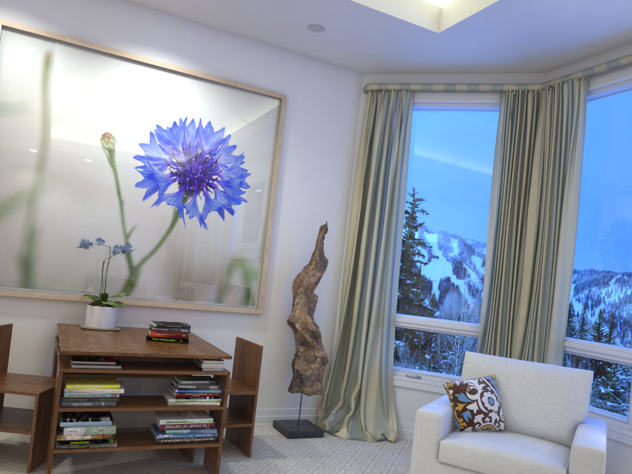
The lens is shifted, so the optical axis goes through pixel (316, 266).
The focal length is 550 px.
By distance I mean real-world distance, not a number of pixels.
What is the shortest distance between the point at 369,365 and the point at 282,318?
2.20ft

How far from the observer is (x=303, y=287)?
3508 mm

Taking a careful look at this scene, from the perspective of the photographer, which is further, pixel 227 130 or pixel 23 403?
pixel 227 130

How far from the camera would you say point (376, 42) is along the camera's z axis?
11.1 feet

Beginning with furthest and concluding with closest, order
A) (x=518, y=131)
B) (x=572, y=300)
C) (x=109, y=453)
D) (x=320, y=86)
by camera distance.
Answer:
(x=320, y=86) > (x=518, y=131) > (x=572, y=300) > (x=109, y=453)

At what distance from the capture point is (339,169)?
3856mm

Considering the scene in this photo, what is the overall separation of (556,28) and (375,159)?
4.35 feet

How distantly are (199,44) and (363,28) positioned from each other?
1022 millimetres

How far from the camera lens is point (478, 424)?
8.68ft

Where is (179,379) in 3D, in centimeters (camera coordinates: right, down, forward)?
(-64, 53, 256)

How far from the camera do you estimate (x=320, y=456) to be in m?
3.13

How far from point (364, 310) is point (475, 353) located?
0.95 m

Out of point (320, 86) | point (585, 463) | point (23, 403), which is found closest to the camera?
point (585, 463)

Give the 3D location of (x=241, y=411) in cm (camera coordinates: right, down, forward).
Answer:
(-43, 83, 311)

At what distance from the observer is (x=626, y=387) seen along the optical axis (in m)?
2.87

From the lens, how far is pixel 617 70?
3100 millimetres

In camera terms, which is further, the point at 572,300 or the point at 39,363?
the point at 572,300

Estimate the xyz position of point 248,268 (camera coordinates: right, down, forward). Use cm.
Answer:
(-44, 2, 357)

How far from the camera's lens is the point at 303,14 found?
312cm

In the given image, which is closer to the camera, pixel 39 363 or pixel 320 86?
pixel 39 363

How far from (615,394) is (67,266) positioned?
3087 mm

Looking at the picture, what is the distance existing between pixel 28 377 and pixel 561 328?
2.93 meters

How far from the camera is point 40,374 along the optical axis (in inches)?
120
